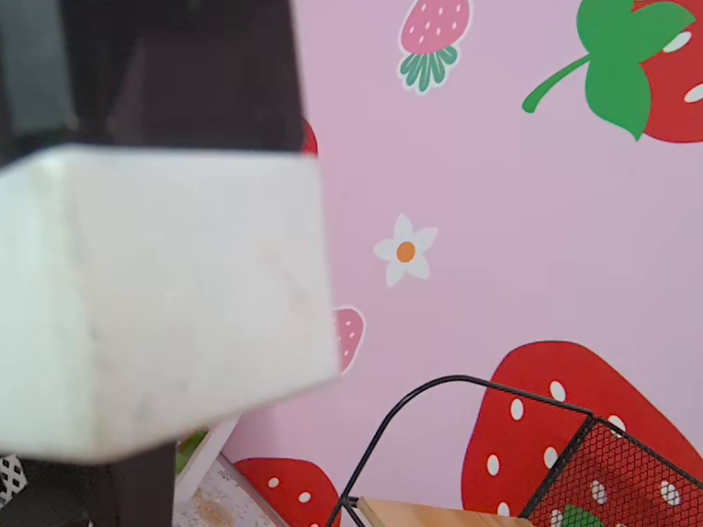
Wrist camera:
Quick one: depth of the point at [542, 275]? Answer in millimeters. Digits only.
571
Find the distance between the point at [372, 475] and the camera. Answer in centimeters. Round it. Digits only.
62
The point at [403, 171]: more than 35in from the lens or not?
No
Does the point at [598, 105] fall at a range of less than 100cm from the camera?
Yes
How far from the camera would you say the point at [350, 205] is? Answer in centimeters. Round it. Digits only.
68
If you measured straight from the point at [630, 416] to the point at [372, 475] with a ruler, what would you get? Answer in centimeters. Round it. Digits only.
22
